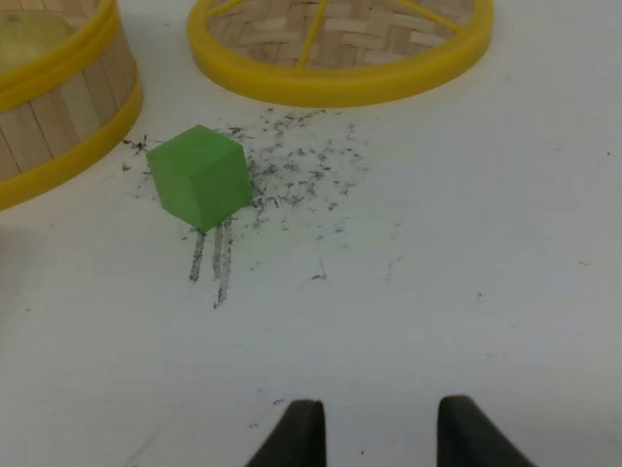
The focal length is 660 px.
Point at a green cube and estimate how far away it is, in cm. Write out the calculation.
Position in the image: (201, 184)
Edge pixels: (181, 134), (224, 221)
Size in pixels = sqrt((224 - 181)**2 + (221 - 134)**2) = 97 px
Physical size ~ 4.7 cm
Distance = focal length * physical size / size in pixels = 660 * 4.7 / 97 = 32.0 cm
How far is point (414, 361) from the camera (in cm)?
26.4
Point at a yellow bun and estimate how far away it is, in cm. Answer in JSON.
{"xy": [21, 40], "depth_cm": 37.7}
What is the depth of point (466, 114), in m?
0.400
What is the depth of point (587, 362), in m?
0.259
